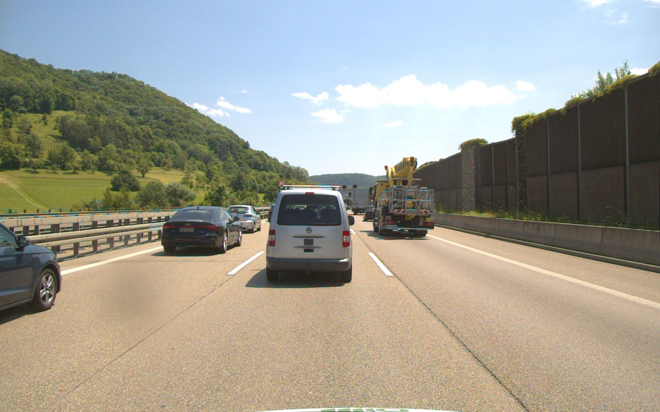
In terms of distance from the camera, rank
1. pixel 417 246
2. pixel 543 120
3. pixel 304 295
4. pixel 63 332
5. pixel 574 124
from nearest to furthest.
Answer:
pixel 63 332, pixel 304 295, pixel 417 246, pixel 574 124, pixel 543 120

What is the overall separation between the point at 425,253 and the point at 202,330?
38.7 feet

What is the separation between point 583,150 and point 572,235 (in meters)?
5.20

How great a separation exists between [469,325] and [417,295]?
8.50 ft

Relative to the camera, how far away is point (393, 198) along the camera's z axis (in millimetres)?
28231

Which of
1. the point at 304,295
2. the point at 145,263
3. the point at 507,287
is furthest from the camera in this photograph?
the point at 145,263

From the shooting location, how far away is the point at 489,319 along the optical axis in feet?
24.6

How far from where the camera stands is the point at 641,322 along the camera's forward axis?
745 cm

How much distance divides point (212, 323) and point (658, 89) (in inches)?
651

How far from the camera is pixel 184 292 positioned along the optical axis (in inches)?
379

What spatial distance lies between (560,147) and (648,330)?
1981 centimetres

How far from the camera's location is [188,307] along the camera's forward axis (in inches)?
322

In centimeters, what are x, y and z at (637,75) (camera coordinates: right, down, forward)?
(1037, -416, 1907)

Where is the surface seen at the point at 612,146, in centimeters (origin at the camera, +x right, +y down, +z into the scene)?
(1030, -200, 2062)

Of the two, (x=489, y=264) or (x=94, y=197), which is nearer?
(x=489, y=264)

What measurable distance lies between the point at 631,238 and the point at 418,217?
12.8 meters

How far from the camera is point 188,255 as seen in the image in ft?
54.8

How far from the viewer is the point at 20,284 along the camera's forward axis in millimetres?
7167

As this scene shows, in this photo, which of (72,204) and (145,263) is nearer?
(145,263)

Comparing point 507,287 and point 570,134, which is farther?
point 570,134

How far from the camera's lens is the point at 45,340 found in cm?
621

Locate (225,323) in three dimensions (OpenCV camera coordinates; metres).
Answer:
(-1.42, 1.49, 7.16)

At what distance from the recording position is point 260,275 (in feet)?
39.6
